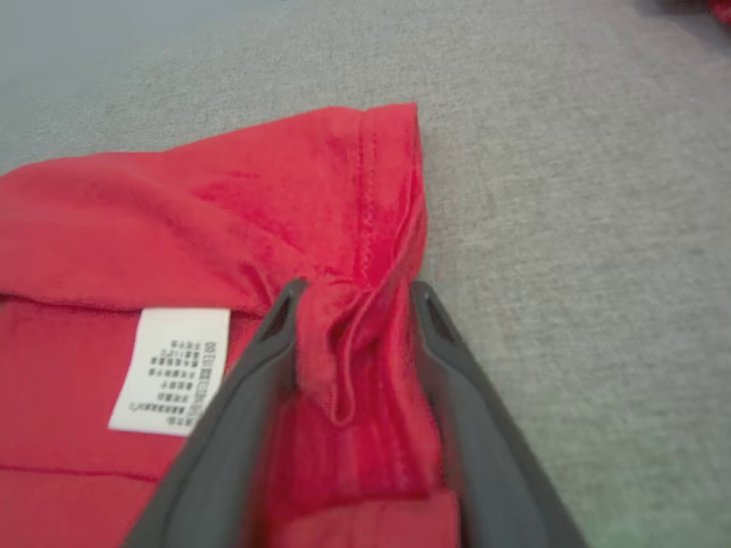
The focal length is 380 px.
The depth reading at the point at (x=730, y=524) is 6.5 centimeters.
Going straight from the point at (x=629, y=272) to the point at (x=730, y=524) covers 5.3 centimeters.
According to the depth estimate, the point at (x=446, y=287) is 9.7 centimeters from the camera.
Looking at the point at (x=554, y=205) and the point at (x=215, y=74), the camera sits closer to the point at (x=554, y=205).
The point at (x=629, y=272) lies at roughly 9.1 centimeters from the camera.
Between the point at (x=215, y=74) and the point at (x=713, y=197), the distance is 20.4 centimeters.
